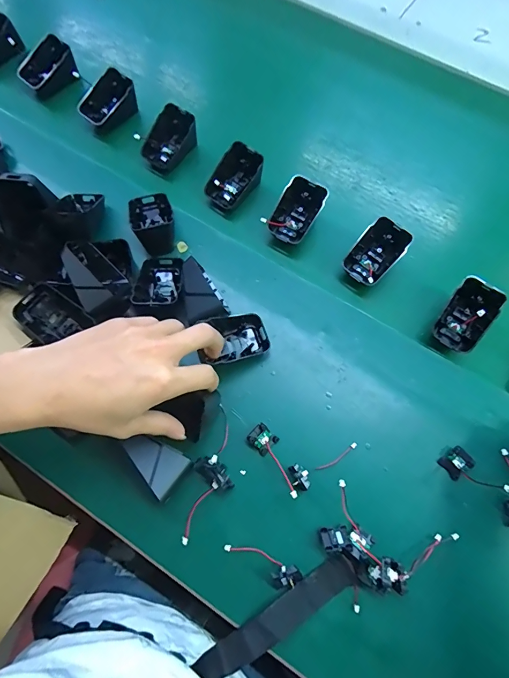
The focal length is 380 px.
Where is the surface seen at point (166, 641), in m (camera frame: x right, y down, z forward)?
(-0.086, 0.296, 0.367)

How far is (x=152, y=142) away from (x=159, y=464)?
36.0cm

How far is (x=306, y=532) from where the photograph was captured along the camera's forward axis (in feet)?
1.062

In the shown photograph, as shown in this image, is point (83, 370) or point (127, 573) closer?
point (83, 370)

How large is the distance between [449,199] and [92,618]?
2.016ft

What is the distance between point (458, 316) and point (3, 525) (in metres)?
0.499

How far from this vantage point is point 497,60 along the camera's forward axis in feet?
1.756

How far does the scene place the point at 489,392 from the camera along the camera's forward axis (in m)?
0.365

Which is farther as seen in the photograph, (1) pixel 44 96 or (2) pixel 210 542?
(1) pixel 44 96

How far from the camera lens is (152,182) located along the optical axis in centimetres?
44.3

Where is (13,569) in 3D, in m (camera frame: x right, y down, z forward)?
(-0.234, 0.224, 0.364)

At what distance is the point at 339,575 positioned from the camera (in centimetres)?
31.4

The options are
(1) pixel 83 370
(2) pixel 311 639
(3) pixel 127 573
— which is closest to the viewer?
(1) pixel 83 370

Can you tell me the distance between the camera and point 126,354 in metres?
0.260

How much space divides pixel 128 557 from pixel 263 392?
0.867 feet

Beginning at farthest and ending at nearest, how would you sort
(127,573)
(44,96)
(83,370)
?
(44,96) > (127,573) > (83,370)

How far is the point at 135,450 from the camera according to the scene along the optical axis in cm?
30.4

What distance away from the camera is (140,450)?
1.003ft

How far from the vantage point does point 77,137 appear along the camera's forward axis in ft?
1.606

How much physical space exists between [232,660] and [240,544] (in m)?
0.086

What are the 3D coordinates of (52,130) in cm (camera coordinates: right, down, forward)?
(-27.4, -28.3, 50.8)

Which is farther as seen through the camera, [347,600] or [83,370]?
[347,600]

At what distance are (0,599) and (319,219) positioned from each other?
50.8cm
